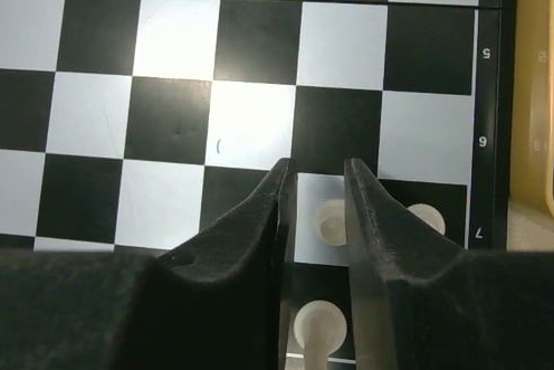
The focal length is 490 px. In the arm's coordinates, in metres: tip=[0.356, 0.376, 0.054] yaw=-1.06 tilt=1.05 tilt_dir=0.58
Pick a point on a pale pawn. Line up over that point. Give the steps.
Pale pawn: at (331, 222)
Spot straight below the gripper: (328, 171)
Error right in the picture ≈ 0.001 m
Error up in the picture ≈ -0.018 m
Picture right, in the arm's axes = (cos(yaw), sin(yaw)) = (cos(-1.06), sin(-1.06)) = (0.489, -0.872)
Picture up, in the arm's axes = (-sin(yaw), cos(yaw)) = (0.872, 0.489)
Move = error right × picture right + error up × picture up = 0.001 × (0.489, -0.872) + (-0.018) × (0.872, 0.489) = (-0.015, -0.010) m
New position = tip + move = (0.356, 0.376) + (-0.015, -0.010) = (0.341, 0.366) m
Distance to move = √((-0.015)² + (-0.010)²) = 0.018 m
Lined up to begin with (within 0.02 m)? 0.018 < 0.02, so yes
